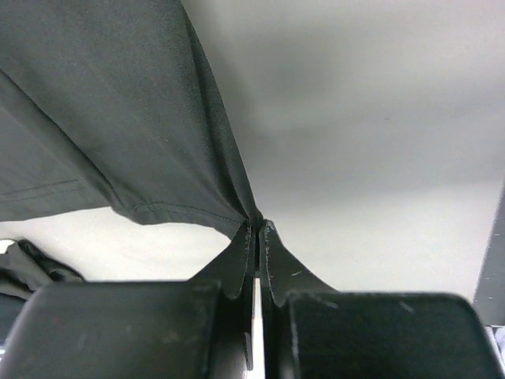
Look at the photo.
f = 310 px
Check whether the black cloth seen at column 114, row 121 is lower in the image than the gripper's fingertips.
No.
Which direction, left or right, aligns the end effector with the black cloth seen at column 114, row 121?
Hmm, left.
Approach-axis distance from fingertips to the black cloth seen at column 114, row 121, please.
About 0.052 meters.
